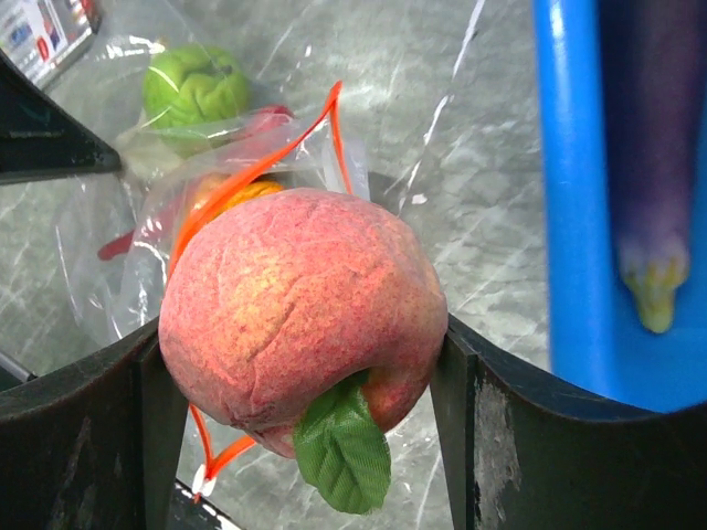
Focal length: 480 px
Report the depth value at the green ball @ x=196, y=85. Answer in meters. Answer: roughly 0.281 meters
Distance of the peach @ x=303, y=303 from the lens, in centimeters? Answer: roughly 9.5 centimeters
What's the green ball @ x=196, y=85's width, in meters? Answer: roughly 0.063 meters
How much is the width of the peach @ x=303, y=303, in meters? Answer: roughly 0.066 meters
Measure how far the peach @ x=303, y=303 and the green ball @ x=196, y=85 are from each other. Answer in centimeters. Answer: roughly 23.0 centimeters
